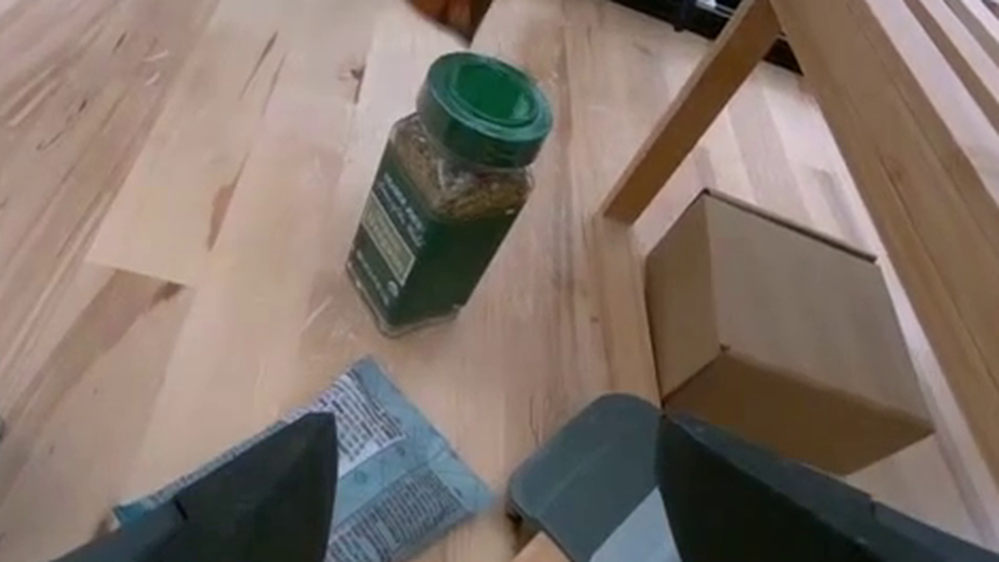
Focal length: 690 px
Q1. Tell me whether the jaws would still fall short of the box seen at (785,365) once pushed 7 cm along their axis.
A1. yes

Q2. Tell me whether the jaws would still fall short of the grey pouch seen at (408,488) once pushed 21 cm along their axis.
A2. no

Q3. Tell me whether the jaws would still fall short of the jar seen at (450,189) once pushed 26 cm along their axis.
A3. no

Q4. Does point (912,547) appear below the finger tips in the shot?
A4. yes

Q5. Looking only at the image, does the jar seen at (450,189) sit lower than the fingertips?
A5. no

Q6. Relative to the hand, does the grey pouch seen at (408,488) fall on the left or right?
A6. left

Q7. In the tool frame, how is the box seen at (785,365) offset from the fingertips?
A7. right: 132 mm, down: 56 mm and forward: 161 mm

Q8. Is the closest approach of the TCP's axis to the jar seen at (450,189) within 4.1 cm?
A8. yes

